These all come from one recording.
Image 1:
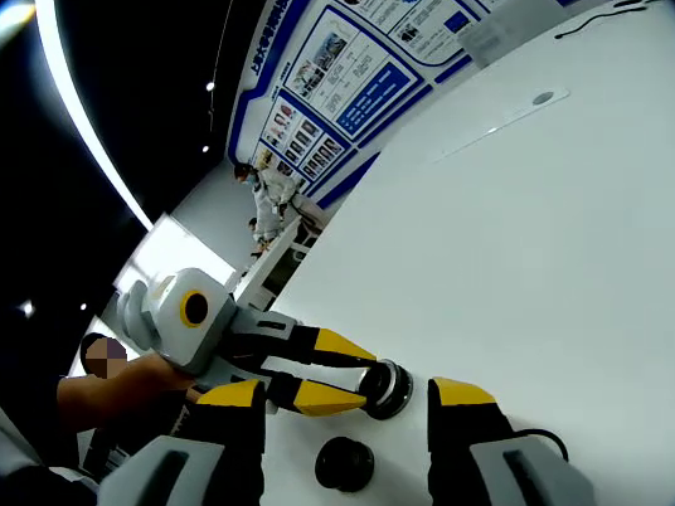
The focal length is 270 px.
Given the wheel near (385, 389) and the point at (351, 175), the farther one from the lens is the point at (351, 175).
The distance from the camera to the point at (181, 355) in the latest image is 0.16 m.
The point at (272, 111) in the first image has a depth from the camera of 2.86 m.
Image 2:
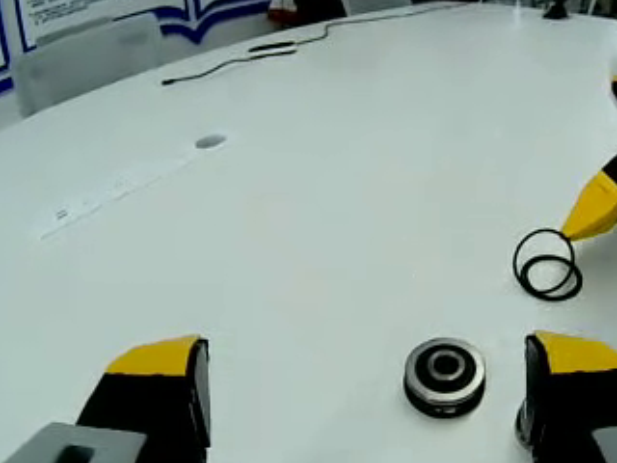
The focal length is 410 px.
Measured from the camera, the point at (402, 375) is 0.21 m away.
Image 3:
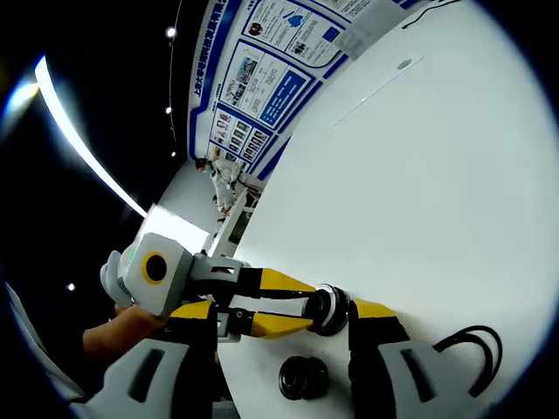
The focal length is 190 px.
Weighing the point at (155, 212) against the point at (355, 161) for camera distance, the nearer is the point at (355, 161).
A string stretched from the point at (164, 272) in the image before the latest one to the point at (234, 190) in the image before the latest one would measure 0.12 m.
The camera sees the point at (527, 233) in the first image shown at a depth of 0.16 m.
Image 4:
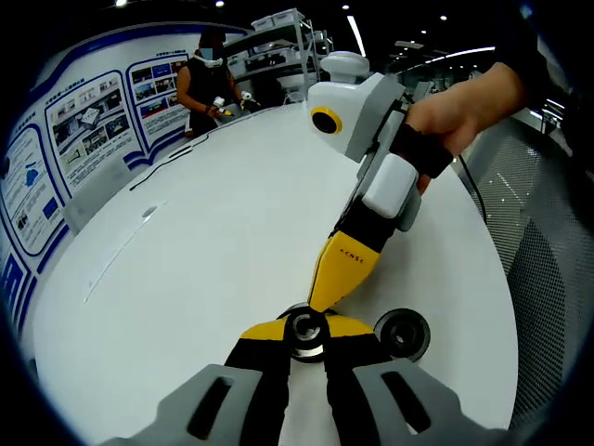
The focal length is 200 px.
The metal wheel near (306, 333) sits 0.12 m from the camera.
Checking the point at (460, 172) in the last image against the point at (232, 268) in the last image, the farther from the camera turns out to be the point at (460, 172) in the last image.
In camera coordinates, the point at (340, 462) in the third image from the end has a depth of 0.18 m.
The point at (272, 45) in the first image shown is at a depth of 2.03 m.
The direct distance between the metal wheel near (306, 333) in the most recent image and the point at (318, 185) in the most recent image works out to 0.22 m.
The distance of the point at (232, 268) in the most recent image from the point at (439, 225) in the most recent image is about 0.23 m.
